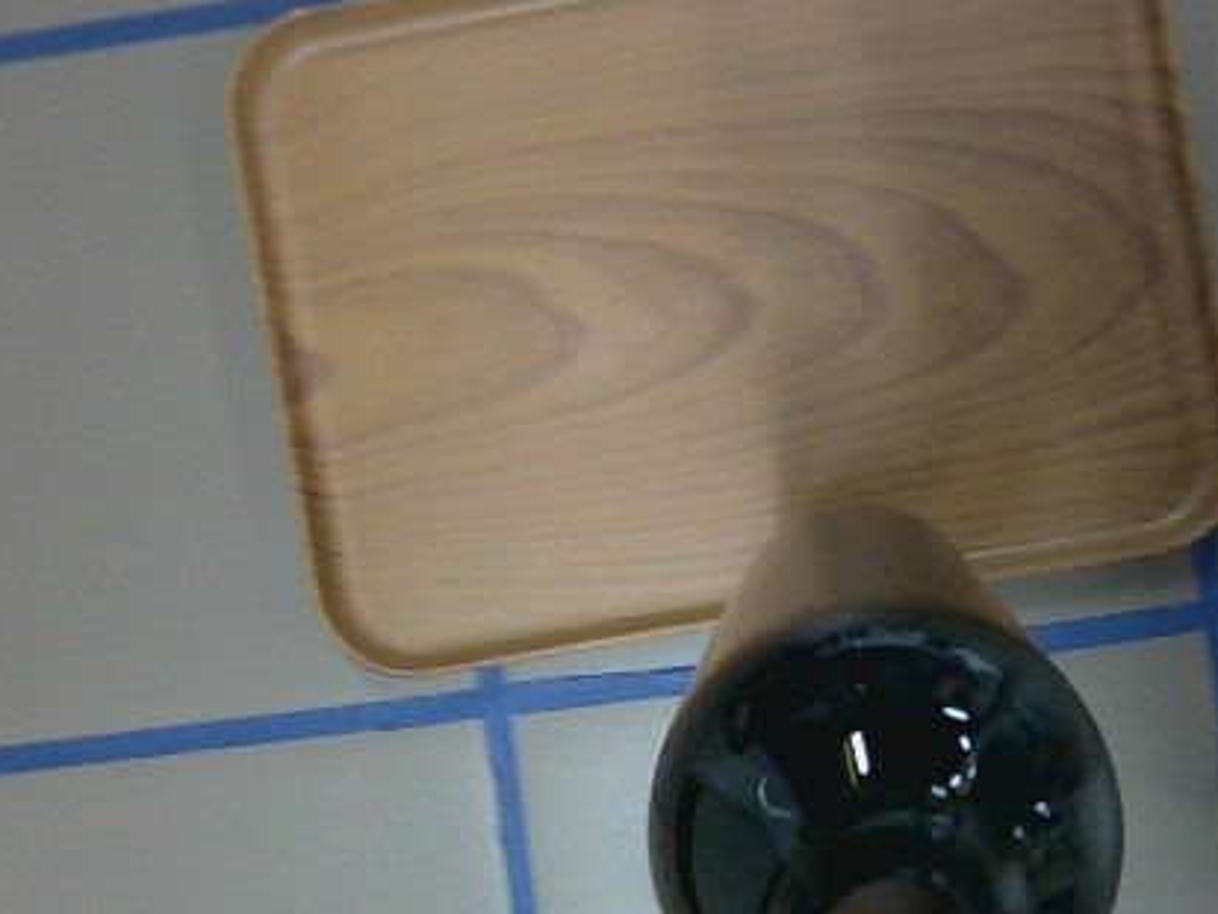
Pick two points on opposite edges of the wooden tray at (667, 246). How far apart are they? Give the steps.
Physical span ~ 31.3 cm
Edge pixels: (277, 362), (1191, 197)
Span in the image = sqrt((1191 - 277)**2 + (362 - 197)**2) = 929 px
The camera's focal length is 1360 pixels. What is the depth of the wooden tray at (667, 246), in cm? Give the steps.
Depth = focal length * physical span / span in the image = 1360 * 31.3 / 929 = 45.8 cm
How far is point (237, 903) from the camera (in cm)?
47.1
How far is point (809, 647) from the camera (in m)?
0.204
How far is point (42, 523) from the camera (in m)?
0.471
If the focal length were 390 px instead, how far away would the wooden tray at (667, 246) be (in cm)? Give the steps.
Depth = focal length * physical span / span in the image = 390 * 31.3 / 929 = 13.1 cm
